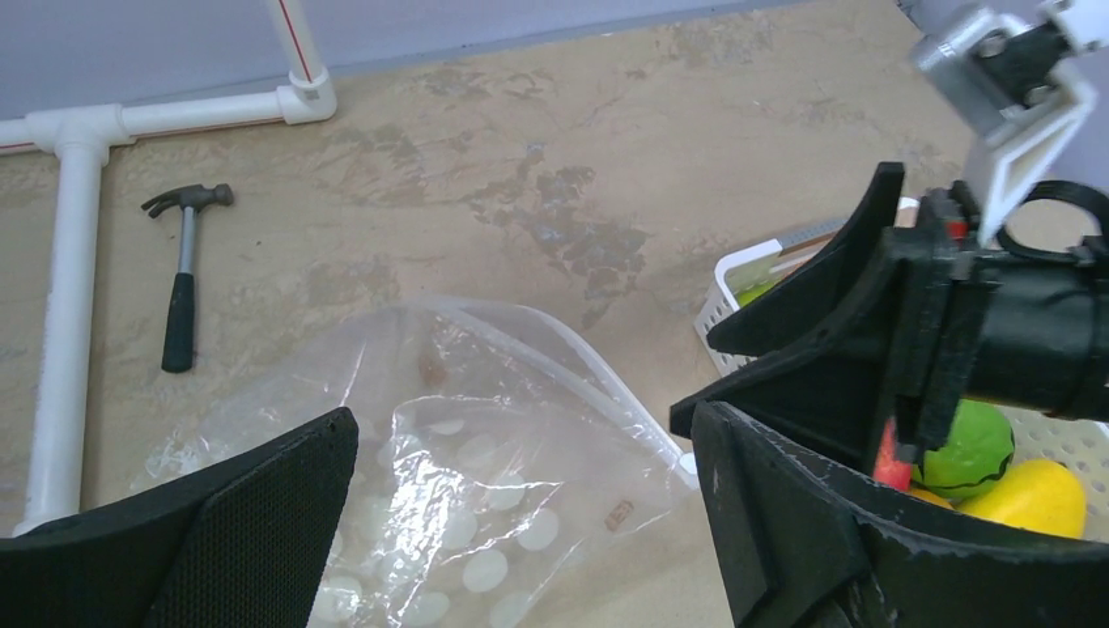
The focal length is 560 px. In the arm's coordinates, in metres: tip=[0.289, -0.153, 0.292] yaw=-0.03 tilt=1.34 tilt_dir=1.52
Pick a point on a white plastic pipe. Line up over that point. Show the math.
White plastic pipe: pixel (63, 385)
Going straight down, the gripper lands at: (508, 544)
Gap right in the image ≈ -0.306 m
Gap up in the image ≈ 0.091 m
Image right, in the arm's axes = (cos(yaw), sin(yaw)) = (cos(-0.03), sin(-0.03)) = (1.000, -0.030)
Image up, in the arm's axes = (-sin(yaw), cos(yaw)) = (0.030, 1.000)
Move = gap right × image right + gap up × image up = -0.306 × (1.000, -0.030) + 0.091 × (0.030, 1.000) = (-0.303, 0.100) m
Goal = tip + move = (0.289, -0.153) + (-0.303, 0.100) = (-0.014, -0.053) m
Distance to move = √((-0.303)² + 0.100²) = 0.319 m
Already lined up (within 0.02 m)? 0.319 ≥ 0.02, so no
